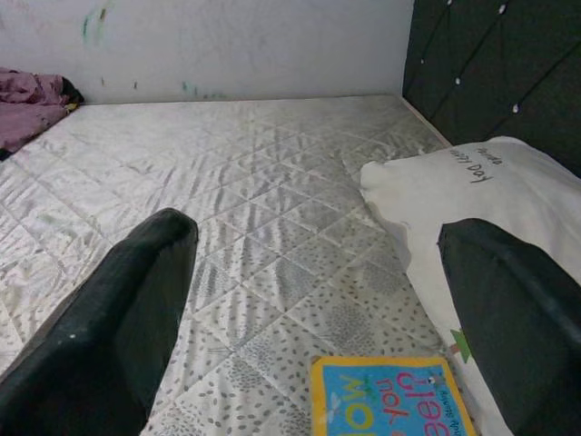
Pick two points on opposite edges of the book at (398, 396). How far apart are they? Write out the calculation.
Physical size ≈ 18.8 cm
Edge pixels: (311, 396), (460, 396)
Size in the image = 460 - 311 = 149 px
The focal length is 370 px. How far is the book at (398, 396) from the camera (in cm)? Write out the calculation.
Depth = focal length × physical size / size in the image = 370 × 18.8 / 149 = 46.7 cm
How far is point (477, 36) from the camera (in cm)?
90.9
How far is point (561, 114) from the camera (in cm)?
66.5
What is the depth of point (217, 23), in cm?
131.2
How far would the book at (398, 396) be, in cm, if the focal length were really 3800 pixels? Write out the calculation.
Depth = focal length × physical size / size in the image = 3800 × 18.8 / 149 = 479.5 cm
